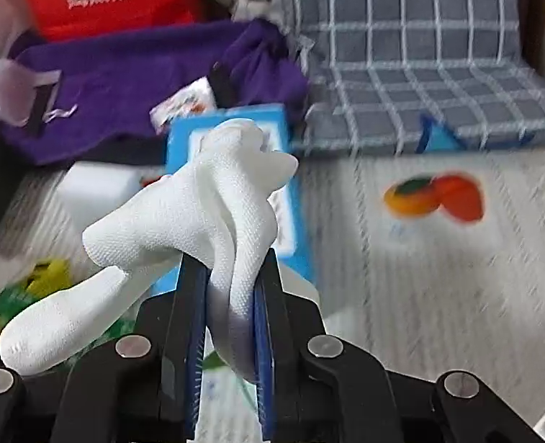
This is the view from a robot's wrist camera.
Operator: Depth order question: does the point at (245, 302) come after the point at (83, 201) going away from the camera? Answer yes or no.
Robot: no
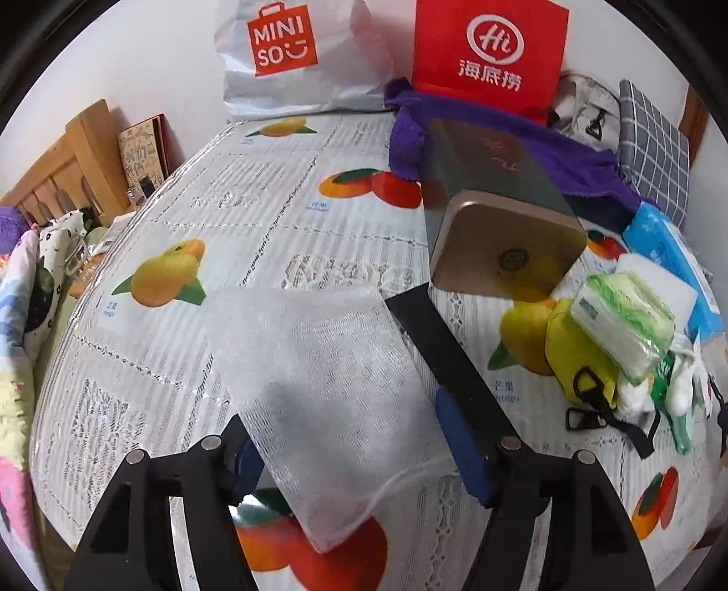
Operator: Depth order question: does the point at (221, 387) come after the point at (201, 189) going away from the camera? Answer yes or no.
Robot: no
